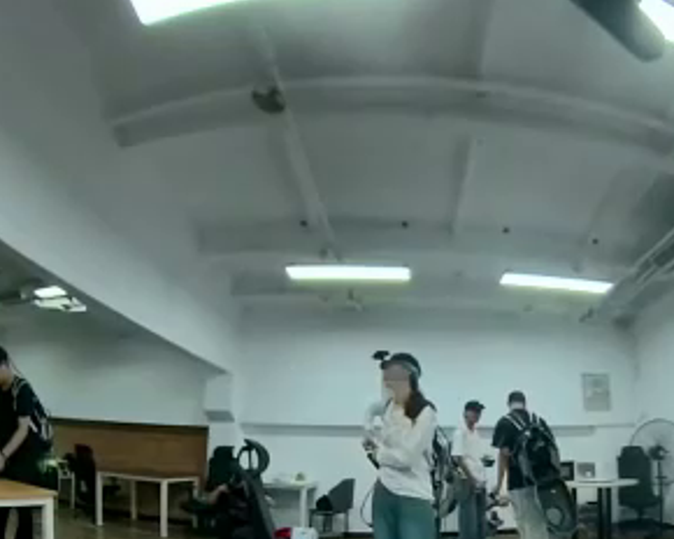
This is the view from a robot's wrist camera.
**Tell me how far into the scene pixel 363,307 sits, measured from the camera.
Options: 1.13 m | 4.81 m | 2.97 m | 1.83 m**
4.81 m

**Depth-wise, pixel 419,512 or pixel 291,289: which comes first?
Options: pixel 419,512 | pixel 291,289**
pixel 419,512

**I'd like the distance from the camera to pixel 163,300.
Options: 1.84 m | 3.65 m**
3.65 m

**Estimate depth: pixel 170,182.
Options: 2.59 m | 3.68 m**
3.68 m

